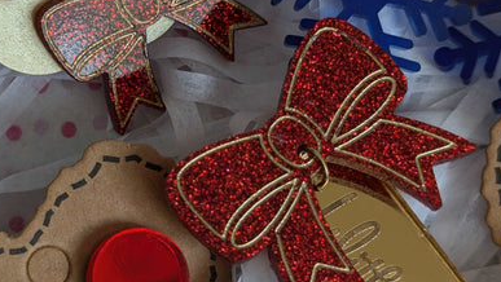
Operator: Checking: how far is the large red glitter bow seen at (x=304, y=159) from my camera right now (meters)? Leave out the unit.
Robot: 0.192
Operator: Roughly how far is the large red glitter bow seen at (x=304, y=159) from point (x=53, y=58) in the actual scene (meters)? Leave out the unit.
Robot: 0.039
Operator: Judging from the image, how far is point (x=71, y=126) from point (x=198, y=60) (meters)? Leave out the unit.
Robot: 0.022
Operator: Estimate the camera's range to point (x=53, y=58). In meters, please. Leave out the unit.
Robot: 0.197
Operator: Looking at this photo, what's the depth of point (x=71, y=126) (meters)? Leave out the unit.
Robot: 0.208
